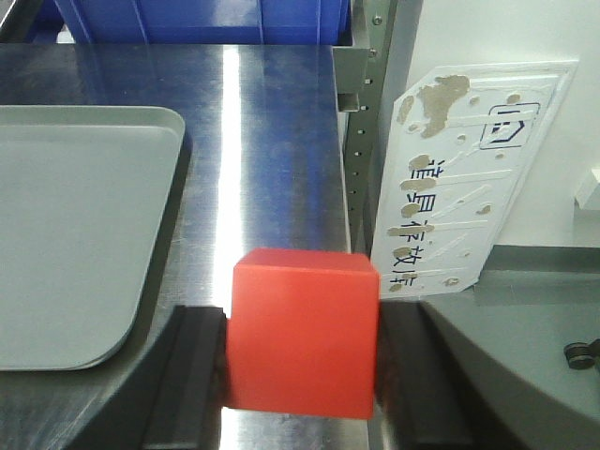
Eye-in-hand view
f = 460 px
Given the point at x=253, y=114 and the point at x=178, y=233, return the one closer to the camera.
Answer: The point at x=178, y=233.
How big is the depth gap between the point at x=279, y=51 and the point at x=51, y=211? Report lengths in mm.
Answer: 170 mm.
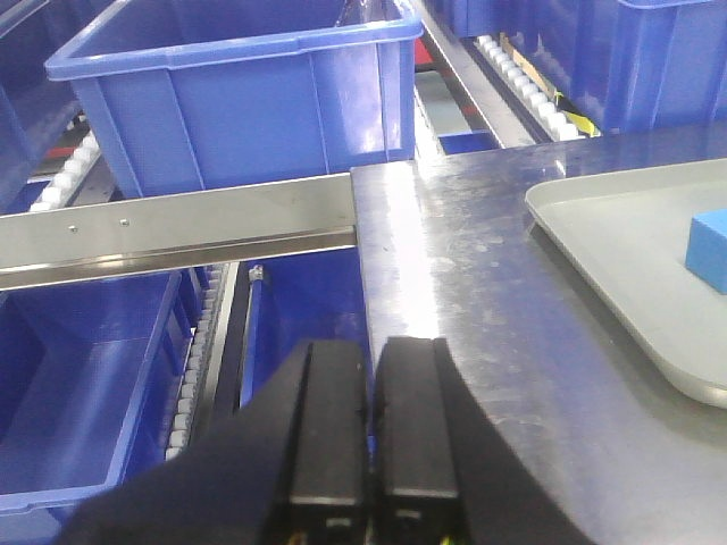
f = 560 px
Given the point at x=320, y=308 and the point at x=212, y=199, return the one closer to the camera.
Answer: The point at x=212, y=199.
How big is the depth gap between the point at x=665, y=43 and the point at x=615, y=522? Report lengths in mm.
Answer: 300 mm.
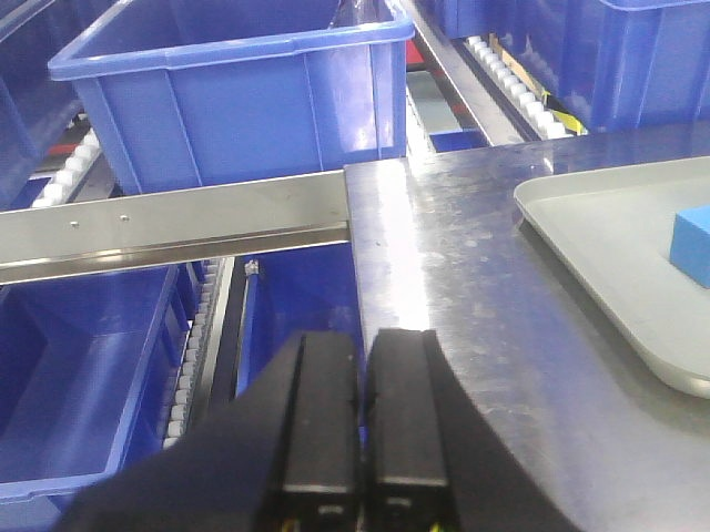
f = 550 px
Given the point at x=591, y=248 and the point at x=498, y=21, return the one closer to the camera.
Answer: The point at x=591, y=248.
How big is the depth gap between the point at x=483, y=83 and the point at x=665, y=216? Report lengths in mm.
Answer: 369 mm.
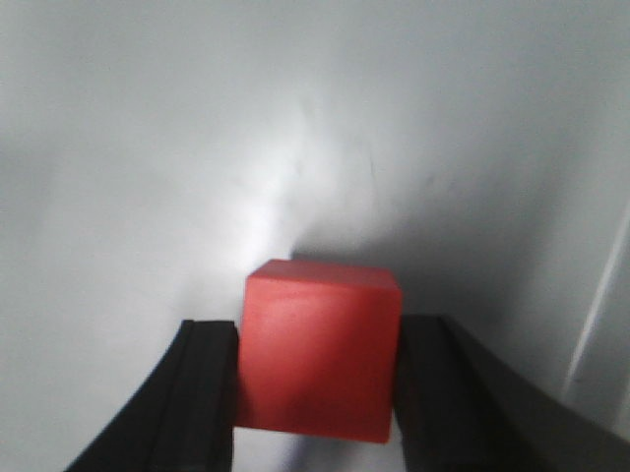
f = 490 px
Given the point at x=445, y=421 and the point at x=300, y=315, return the one closer to the camera.
Answer: The point at x=445, y=421.
How big is the depth gap between the point at x=65, y=123 and the point at x=503, y=44? Report lengths in mm.
Answer: 29 mm.
